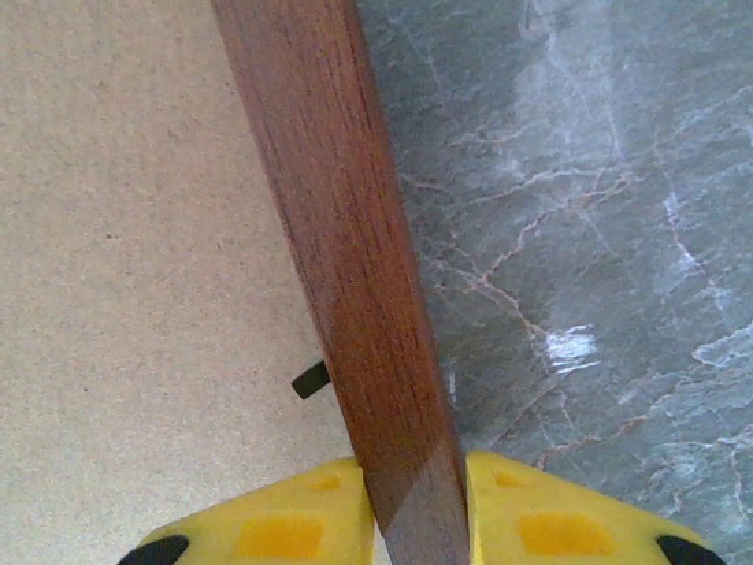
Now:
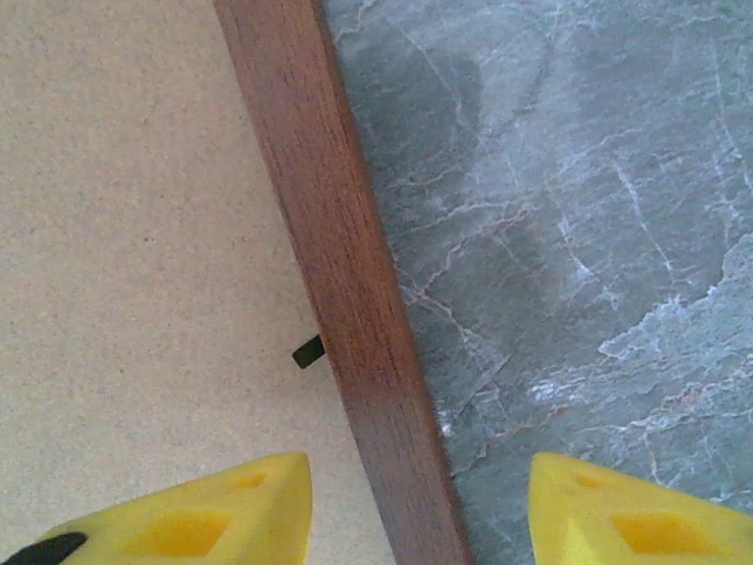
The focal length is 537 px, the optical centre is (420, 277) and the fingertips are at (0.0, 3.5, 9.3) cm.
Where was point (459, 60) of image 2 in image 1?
out of view
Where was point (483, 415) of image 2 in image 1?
[545, 424]
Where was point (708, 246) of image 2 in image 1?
out of view
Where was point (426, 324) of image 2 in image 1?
[485, 317]
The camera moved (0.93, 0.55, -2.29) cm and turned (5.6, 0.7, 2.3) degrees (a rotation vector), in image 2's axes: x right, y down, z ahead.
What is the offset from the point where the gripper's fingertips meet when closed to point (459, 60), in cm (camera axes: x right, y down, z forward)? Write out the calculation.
In image 1: out of view, so can't triangulate
Depth ~ 10.0 cm
Right of the camera = (x - centre x) * depth / focal length = (459 - 420) * 10.0 / 537 = 0.7 cm
Down from the camera = (y - centre y) * depth / focal length = (60 - 277) * 10.0 / 537 = -4.0 cm
Offset = (right, down, depth) - fingertips = (0.7, -4.0, 10.0) - (0.0, 3.5, 9.3) = (0.7, -7.5, 0.7) cm
Between the fingers? no
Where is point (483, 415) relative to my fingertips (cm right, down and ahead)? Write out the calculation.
In image 1: (545, 424)
Lens distortion: small
Corrected for the turn = (545, 424) rotated by (-5.6, -0.7, -2.3) degrees = (549, 476)
Shift in x = 549 - 483 = 66 px
Pixels from centre = 549 - 420 = 129 px
Depth = (focal length * move right - pixels from centre * move ahead) / shift = (537 * 0.93 - 129 * (-2.29)) / 66 = (499.41 - (-295.41)) / 66 = 794.82 / 66 = 12.0 cm
Right of the camera = (x - centre x) * depth / focal length = (483 - 420) * 12.0 / 537 = 1.4 cm
Down from the camera = (y - centre y) * depth / focal length = (415 - 277) * 12.0 / 537 = 3.1 cm
Offset = (right, down, depth) - fingertips = (1.4, 3.1, 12.0) - (0.0, 3.5, 9.3) = (1.4, -0.4, 2.7) cm
Between the fingers? no
